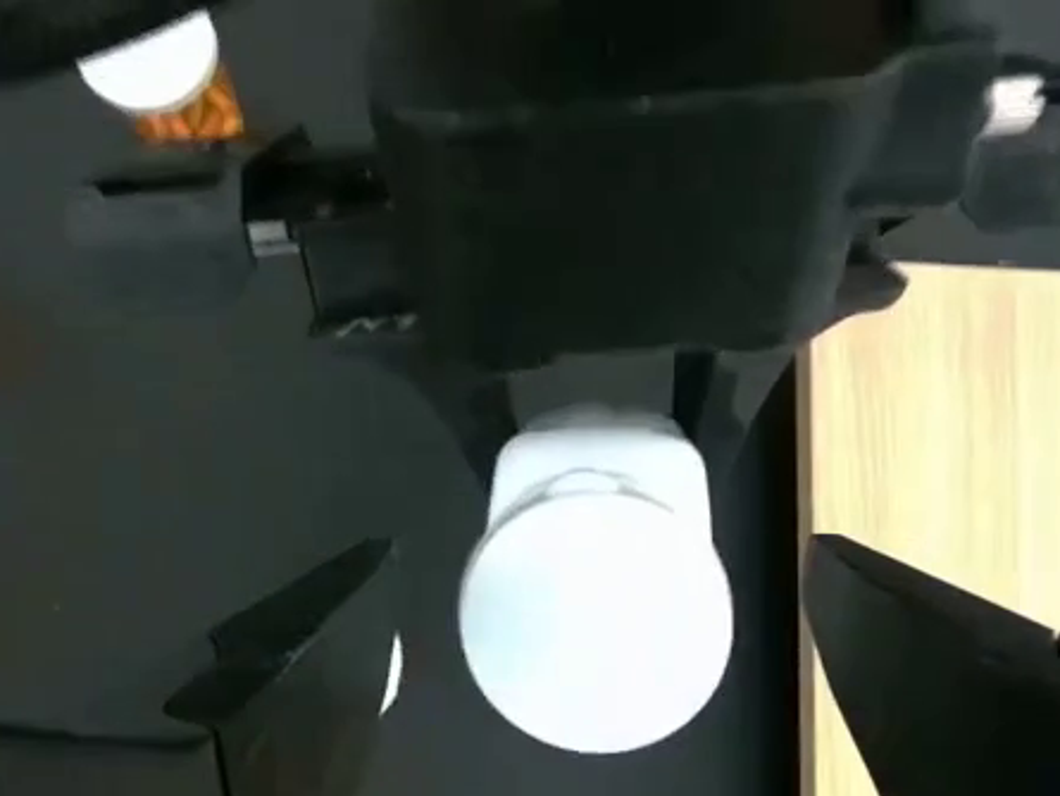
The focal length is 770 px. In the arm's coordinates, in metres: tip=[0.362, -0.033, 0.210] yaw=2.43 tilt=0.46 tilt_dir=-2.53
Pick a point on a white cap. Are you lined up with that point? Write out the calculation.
White cap: at (591, 606)
Where the gripper would land: (600, 564)
Gap right in the picture ≈ -0.002 m
Gap up in the picture ≈ -0.006 m
Picture right, in the arm's axes = (cos(yaw), sin(yaw)) = (cos(2.43), sin(2.43)) = (-0.757, 0.653)
Picture up, in the arm's axes = (-sin(yaw), cos(yaw)) = (-0.653, -0.757)
Move = gap right * picture right + gap up * picture up = -0.002 * (-0.757, 0.653) + (-0.006) * (-0.653, -0.757) = (0.005, 0.003) m
Target = tip + move = (0.362, -0.033) + (0.005, 0.003) = (0.367, -0.030) m
Length of the move = sqrt(0.005^2 + 0.003^2) = 0.006 m
Lined up (within 0.02 m)? 0.006 < 0.02, so yes
